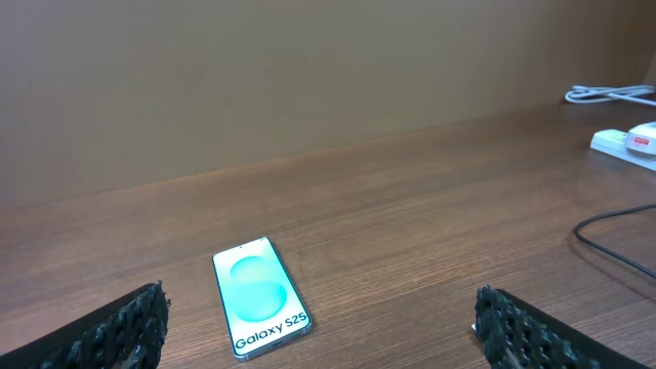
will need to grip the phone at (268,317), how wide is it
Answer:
I'd put it at 6.9 centimetres.
